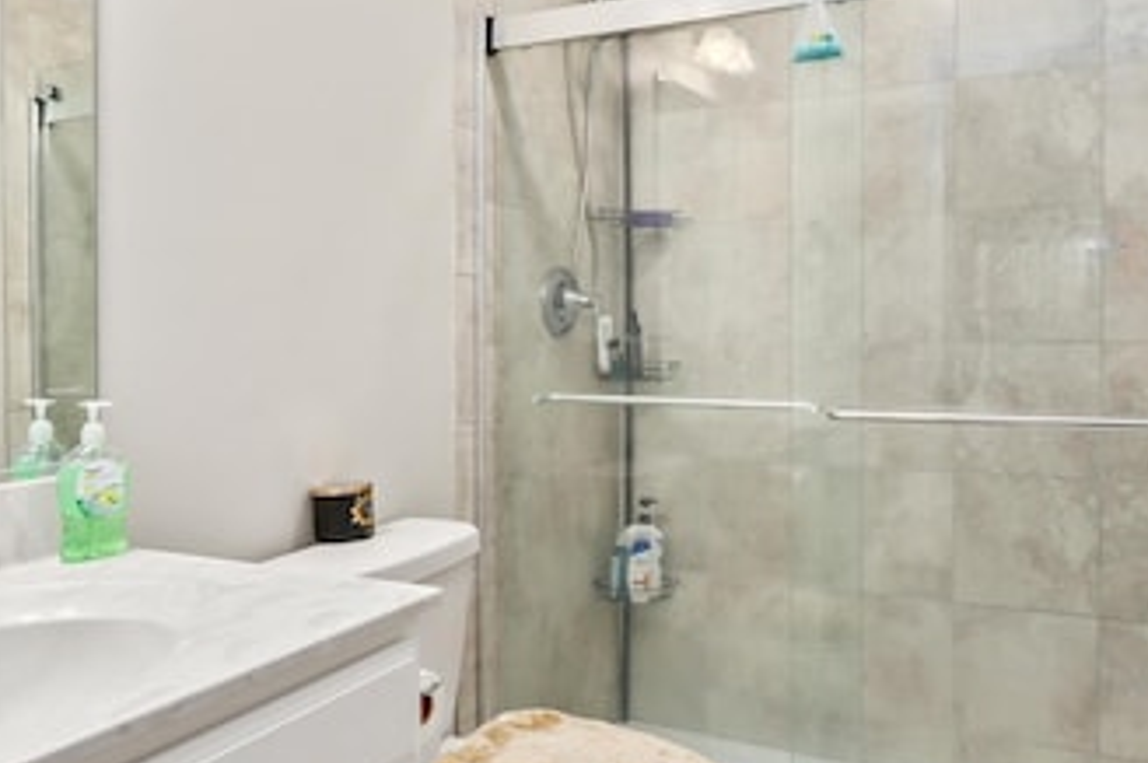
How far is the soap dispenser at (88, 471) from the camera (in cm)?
128.0
